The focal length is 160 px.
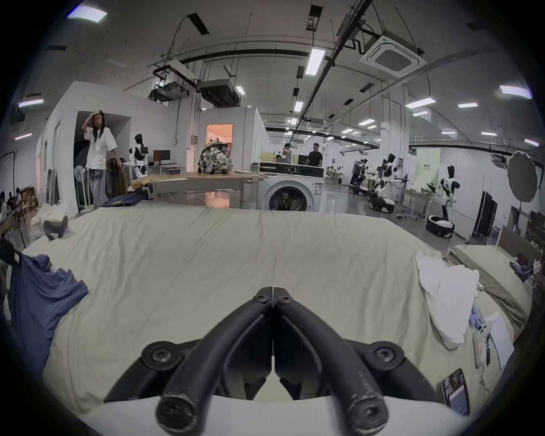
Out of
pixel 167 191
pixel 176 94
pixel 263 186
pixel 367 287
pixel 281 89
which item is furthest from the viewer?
pixel 281 89

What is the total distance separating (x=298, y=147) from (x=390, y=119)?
4.540m

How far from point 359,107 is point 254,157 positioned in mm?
5969

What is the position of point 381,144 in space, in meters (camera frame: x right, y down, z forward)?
(4.526, -3.075, 5.282)

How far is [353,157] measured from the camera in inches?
266.80

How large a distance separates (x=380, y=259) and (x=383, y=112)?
751.8 centimetres

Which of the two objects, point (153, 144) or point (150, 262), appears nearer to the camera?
point (150, 262)

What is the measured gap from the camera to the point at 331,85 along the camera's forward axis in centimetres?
561.3

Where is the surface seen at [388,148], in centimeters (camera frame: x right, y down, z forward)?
(453.0, -274.4, 487.3)

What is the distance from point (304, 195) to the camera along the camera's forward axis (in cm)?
142.9

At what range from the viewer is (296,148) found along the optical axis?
7.485 metres

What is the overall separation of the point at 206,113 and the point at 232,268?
279.85 inches

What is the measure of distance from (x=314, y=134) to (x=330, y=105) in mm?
2282

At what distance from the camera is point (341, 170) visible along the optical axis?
708.8 centimetres

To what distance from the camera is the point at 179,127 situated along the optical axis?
482.9cm

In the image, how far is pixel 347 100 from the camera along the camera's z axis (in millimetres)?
6658

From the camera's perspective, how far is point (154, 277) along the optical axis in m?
0.312

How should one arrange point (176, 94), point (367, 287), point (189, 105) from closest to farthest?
point (367, 287), point (176, 94), point (189, 105)

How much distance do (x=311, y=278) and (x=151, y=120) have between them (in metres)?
6.320

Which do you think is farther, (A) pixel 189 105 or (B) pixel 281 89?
(B) pixel 281 89

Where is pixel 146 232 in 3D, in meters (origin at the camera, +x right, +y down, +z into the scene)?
(-0.494, 0.058, 0.505)

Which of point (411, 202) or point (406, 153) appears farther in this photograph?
point (406, 153)

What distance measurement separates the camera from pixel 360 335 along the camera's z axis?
219mm
